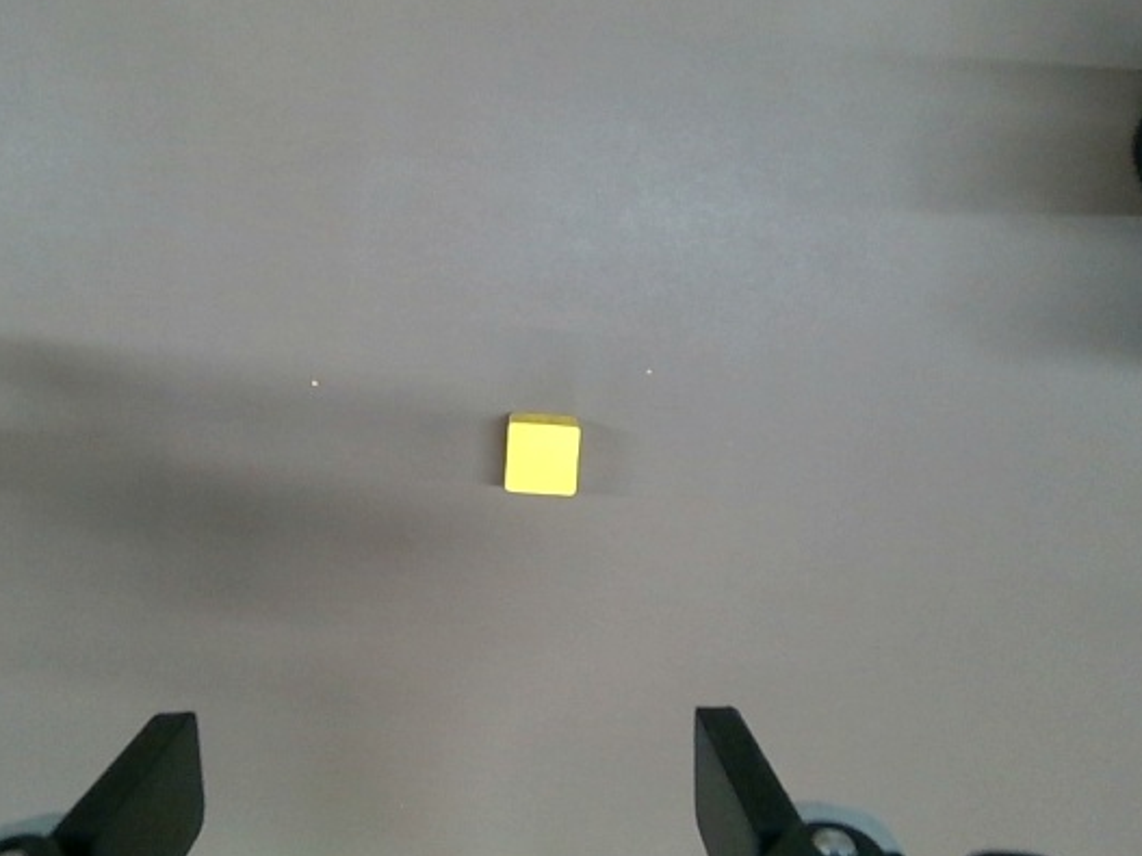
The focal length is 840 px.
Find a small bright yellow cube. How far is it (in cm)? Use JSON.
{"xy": [544, 438], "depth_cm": 57.4}
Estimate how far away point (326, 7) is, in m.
0.585
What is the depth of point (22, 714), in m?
0.679
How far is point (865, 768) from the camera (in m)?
0.660
